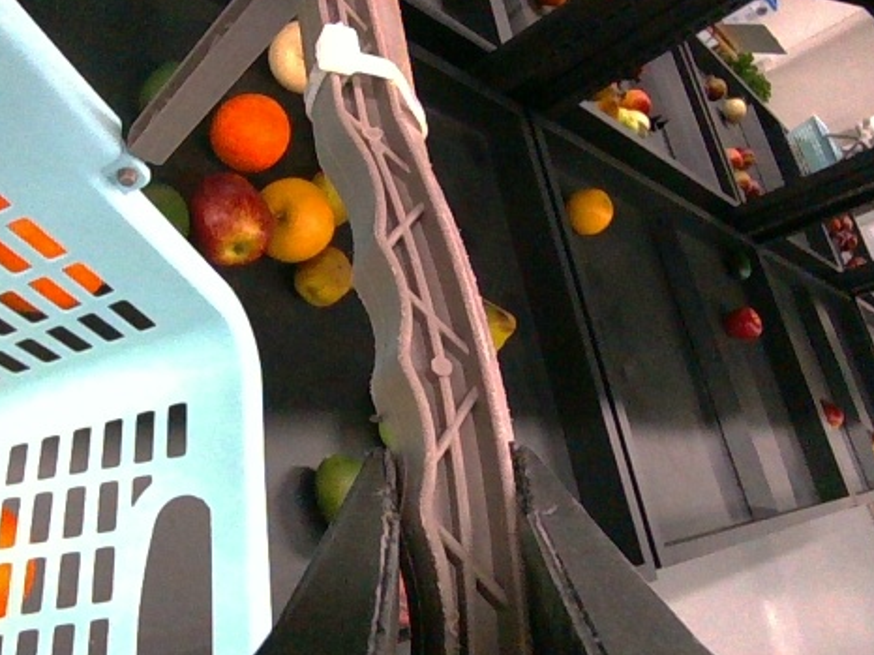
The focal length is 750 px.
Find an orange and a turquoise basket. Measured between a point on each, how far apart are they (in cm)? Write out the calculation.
Orange: pixel (248, 128), depth: about 71.5 cm
Turquoise basket: pixel (2, 325), depth: about 30.8 cm
Gap in the image plane: about 18.3 cm
Depth gap = 71.5 - 30.8 = 40.7 cm
Straight-line distance = sqrt(gap in the image plane^2 + depth gap^2) = sqrt(18.3^2 + 40.7^2) = 44.6 cm
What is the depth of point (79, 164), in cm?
23.3
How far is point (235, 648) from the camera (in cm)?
23.2
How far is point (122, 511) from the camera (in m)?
0.281
